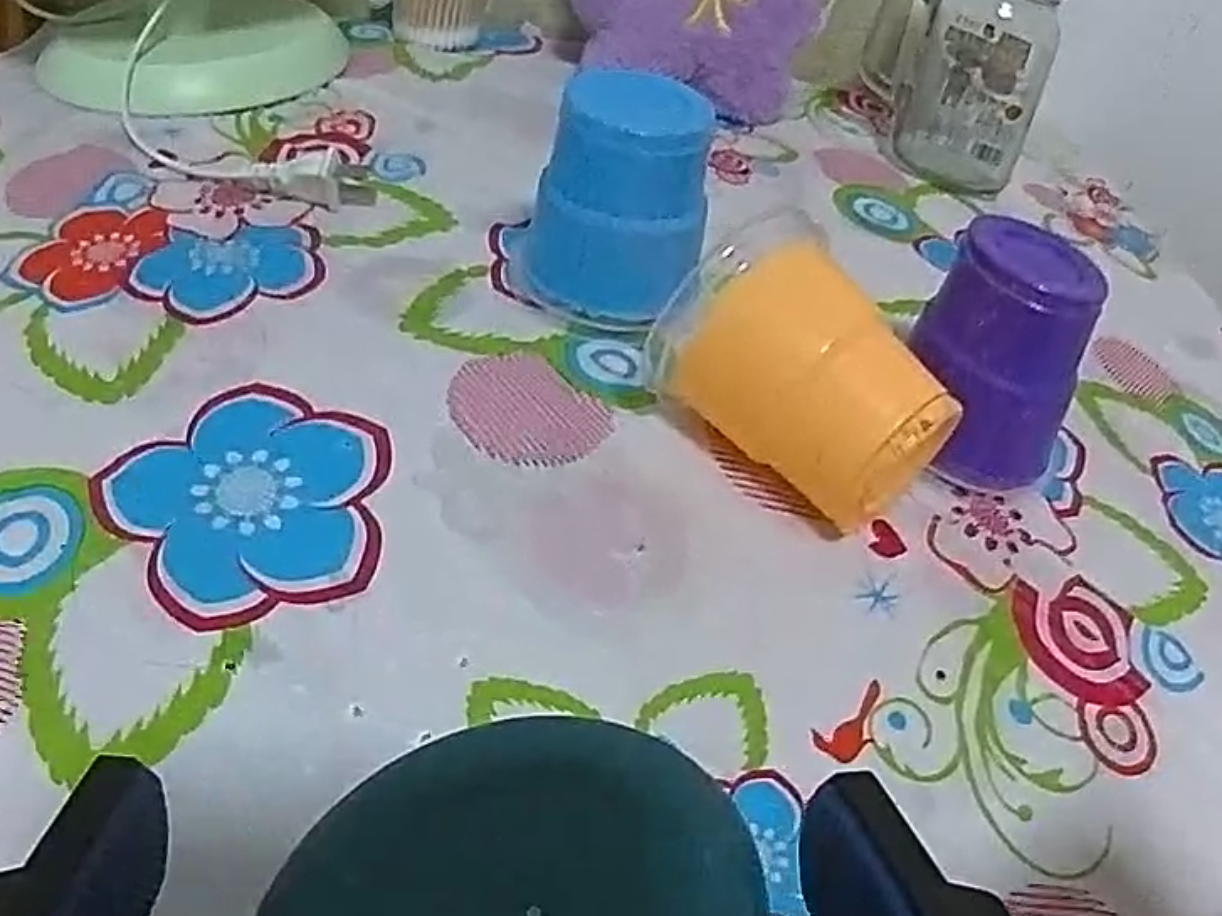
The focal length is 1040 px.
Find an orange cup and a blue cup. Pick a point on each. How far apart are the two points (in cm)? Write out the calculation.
Orange cup: pixel (812, 379), depth ≈ 28.2 cm
Blue cup: pixel (622, 194), depth ≈ 33.3 cm
Gap in the image plane ≈ 8.2 cm
Depth gap = 33.3 − 28.2 = 5.1 cm
Straight-line distance = √(gap in the image plane² + depth gap²) = √(8.2² + 5.1²) = 9.7 cm
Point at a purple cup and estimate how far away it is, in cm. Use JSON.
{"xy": [1014, 350], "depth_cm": 29.6}
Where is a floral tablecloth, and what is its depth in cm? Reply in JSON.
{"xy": [300, 673], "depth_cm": 24.9}
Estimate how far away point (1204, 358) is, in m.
0.434
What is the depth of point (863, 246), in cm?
45.0
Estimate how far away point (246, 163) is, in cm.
43.8
